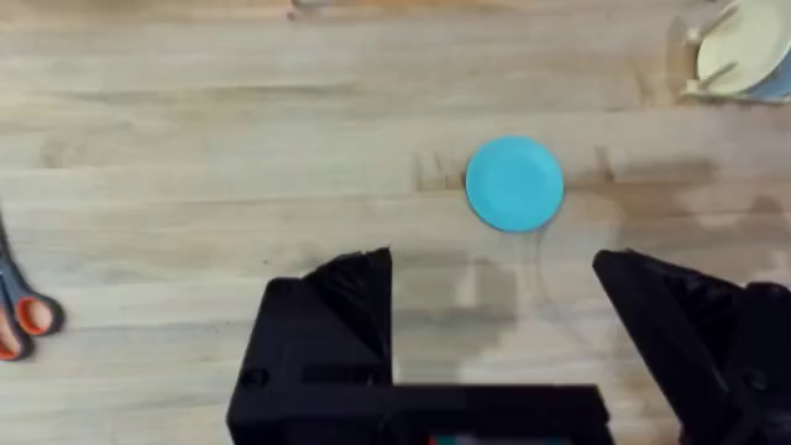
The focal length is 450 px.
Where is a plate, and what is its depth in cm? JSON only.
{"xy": [514, 174], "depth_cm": 53.4}
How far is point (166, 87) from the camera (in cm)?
54.1
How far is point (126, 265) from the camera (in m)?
0.515
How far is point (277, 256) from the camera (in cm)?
52.0
